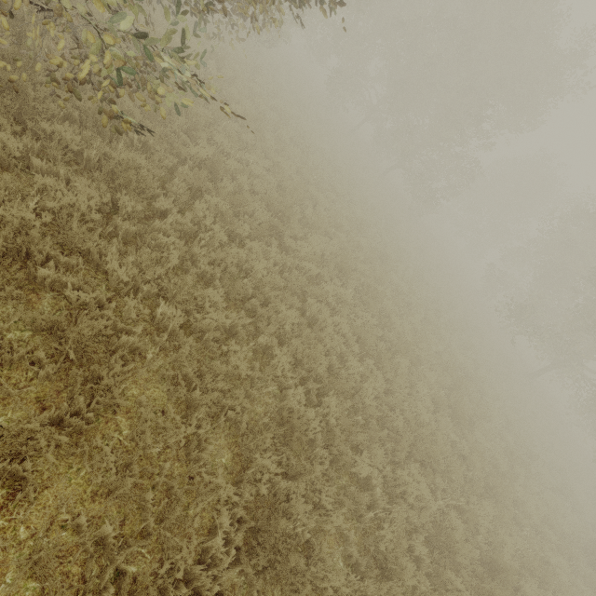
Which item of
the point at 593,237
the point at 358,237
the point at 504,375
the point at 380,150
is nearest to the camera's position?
the point at 358,237

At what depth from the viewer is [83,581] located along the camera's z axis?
108 inches

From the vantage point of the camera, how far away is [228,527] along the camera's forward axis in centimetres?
356

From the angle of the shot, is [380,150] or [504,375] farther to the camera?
[380,150]

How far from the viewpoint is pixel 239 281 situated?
18.8ft

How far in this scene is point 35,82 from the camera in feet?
17.6

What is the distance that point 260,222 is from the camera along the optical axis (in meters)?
7.83

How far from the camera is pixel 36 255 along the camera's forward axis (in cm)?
362

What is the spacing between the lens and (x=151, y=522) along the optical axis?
10.2 ft

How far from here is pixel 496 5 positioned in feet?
59.1

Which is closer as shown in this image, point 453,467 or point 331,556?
point 331,556

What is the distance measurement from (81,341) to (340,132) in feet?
85.6

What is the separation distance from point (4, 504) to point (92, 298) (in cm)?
220

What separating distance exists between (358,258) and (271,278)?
6.25 m

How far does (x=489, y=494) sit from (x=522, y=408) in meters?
10.3

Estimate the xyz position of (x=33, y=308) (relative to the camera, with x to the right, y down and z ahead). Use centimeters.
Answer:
(-322, 13, 363)

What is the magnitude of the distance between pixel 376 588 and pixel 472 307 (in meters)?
22.4

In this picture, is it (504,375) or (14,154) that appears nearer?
(14,154)

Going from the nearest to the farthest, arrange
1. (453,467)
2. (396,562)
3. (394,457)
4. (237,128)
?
(396,562), (394,457), (453,467), (237,128)

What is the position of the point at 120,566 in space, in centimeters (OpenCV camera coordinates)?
(-170, 258, 286)

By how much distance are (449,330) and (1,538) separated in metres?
15.6

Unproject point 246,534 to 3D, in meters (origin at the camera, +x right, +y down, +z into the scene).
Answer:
(-0.67, 3.07, 3.88)

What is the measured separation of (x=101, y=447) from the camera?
3.08m
